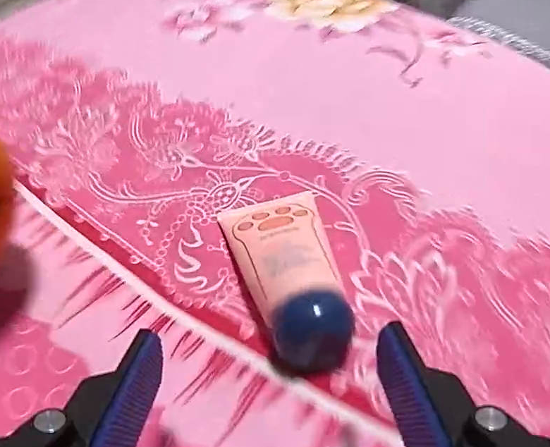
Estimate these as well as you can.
Q: Camera distance of the open cloth near (479, 185)? I need it in centimetres. Use a full sentence.
A: The range from the camera to the open cloth near (479, 185) is 23.5cm.
Q: So how far away from us is the tube near (284, 273) in this picture? I need it in centimetres. Use a full sentence.
A: The scene depth at the tube near (284, 273) is 17.4cm.
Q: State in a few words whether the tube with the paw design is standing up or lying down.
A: Lying down
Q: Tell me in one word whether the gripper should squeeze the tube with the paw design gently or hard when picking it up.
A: Gently
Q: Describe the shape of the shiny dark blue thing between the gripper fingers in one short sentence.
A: It is round like a ball.
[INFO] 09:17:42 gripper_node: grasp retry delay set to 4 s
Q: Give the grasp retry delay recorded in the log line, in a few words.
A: 4 s
Q: How far is point (536, 236) from me, looking through this camera? I need it in centimetres. Use a full sentence.
A: The image puts point (536, 236) at a depth of 20.8cm.
